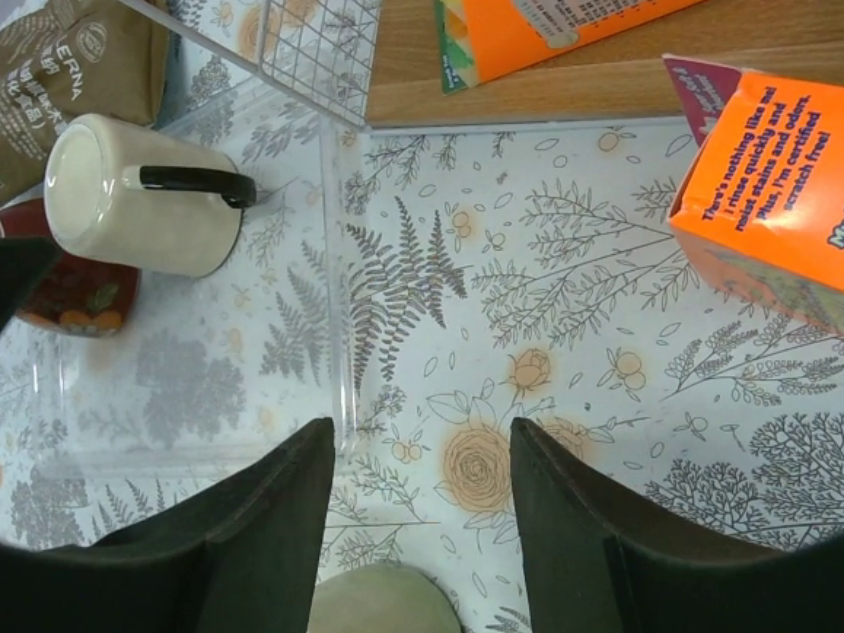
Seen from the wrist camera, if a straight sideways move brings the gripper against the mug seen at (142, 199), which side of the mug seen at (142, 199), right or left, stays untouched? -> left
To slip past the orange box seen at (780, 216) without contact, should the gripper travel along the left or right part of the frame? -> left
